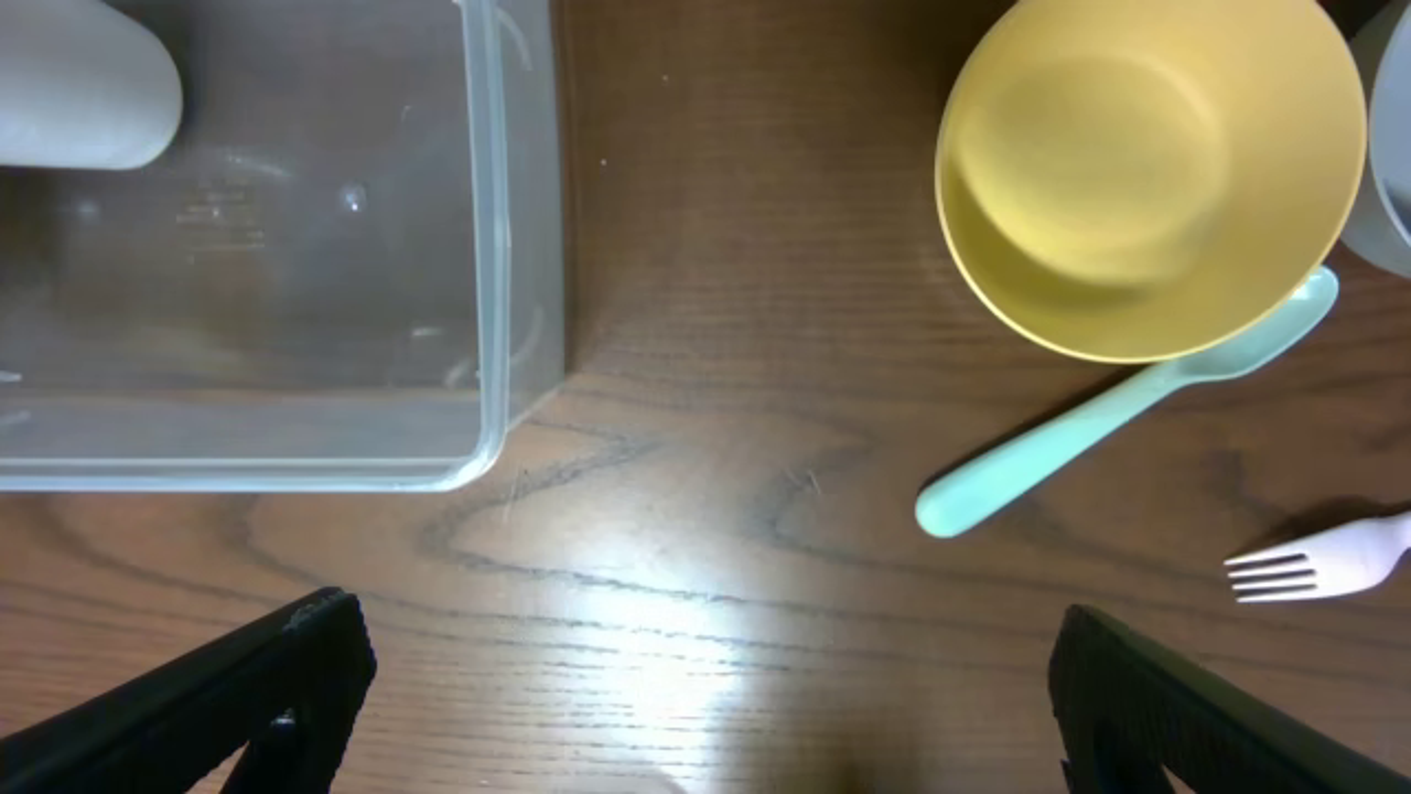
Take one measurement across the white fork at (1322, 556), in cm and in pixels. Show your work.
Real size ~ 2.3 cm
Edges: (1316, 535), (1334, 594)
Apparent size = sqrt((1334 - 1316)**2 + (594 - 535)**2) = 62 px
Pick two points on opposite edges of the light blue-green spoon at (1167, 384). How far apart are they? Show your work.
Real size ~ 16.3 cm
Edges: (920, 523), (1337, 289)
Apparent size = sqrt((1337 - 920)**2 + (523 - 289)**2) = 478 px
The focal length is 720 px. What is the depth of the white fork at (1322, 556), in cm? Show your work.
Distance = focal length * real size / apparent size = 720 * 2.3 / 62 = 26.7 cm
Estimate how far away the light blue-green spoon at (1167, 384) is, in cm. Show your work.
Distance = focal length * real size / apparent size = 720 * 16.3 / 478 = 24.6 cm
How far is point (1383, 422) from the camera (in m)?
0.254
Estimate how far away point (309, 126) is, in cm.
28.2
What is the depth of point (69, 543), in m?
0.327
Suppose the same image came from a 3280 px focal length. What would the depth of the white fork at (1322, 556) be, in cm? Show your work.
Distance = focal length * real size / apparent size = 3280 * 2.3 / 62 = 121.7 cm
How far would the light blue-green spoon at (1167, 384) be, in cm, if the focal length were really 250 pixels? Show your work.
Distance = focal length * real size / apparent size = 250 * 16.3 / 478 = 8.5 cm
